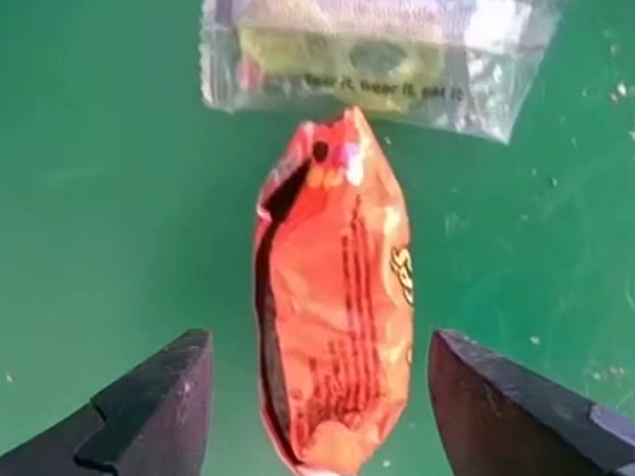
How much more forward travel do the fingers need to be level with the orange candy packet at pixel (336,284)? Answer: 16 mm
